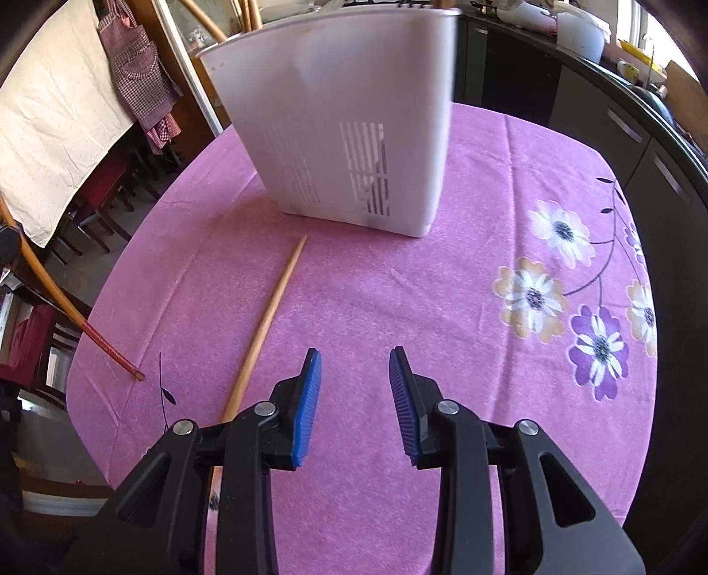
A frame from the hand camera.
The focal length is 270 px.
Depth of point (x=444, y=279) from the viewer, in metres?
0.180m

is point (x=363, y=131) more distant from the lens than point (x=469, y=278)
no

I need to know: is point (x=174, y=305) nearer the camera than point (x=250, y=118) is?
no

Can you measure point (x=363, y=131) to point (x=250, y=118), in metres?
0.073m

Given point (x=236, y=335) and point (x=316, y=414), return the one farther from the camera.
point (x=236, y=335)

